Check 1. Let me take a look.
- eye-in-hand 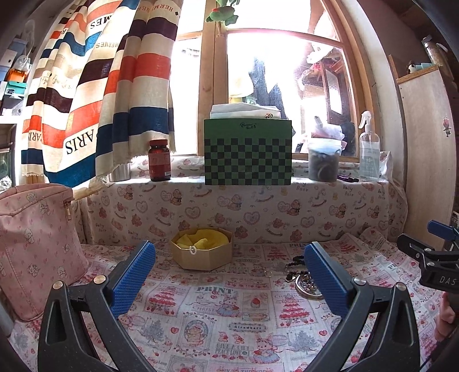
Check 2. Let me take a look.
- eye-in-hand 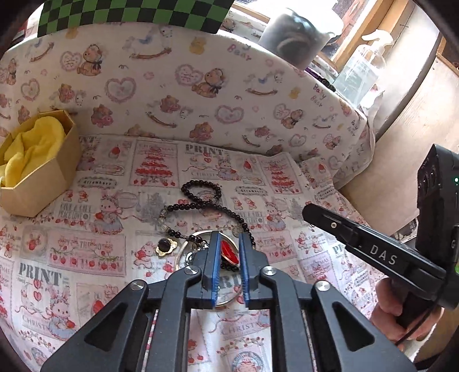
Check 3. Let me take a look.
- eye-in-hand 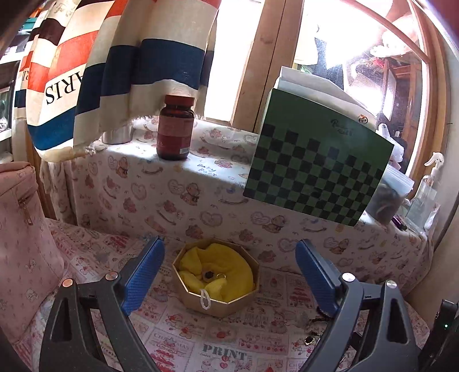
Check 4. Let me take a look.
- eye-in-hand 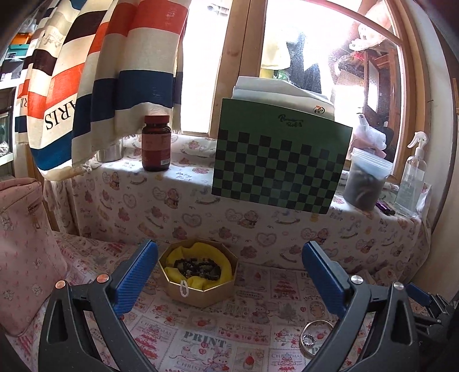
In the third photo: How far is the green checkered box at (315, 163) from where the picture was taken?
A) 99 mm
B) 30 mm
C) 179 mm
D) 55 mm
C
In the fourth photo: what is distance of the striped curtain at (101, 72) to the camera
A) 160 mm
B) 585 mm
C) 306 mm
A
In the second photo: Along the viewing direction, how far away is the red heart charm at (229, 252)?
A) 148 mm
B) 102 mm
A
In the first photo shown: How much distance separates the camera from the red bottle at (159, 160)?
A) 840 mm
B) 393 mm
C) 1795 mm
B
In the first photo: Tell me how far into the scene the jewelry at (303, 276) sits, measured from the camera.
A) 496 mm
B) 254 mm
B
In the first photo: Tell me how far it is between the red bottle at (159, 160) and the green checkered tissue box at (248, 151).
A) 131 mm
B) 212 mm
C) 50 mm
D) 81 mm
B
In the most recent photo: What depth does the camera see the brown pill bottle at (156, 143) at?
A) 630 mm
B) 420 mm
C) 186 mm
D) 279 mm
D
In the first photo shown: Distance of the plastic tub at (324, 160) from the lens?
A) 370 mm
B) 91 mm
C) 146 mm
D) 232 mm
A
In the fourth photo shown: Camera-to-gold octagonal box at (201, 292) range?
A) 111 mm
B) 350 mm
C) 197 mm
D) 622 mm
C
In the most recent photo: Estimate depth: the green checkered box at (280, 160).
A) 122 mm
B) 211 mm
B
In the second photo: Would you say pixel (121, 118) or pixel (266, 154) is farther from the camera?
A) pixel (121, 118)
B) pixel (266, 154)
B
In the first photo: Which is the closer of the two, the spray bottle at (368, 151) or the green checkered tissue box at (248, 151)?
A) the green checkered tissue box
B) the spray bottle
A
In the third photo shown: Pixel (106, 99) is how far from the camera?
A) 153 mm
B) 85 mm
A
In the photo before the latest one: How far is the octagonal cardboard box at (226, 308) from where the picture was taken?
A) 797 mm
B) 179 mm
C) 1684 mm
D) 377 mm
B
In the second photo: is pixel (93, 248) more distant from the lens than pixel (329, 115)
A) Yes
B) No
B
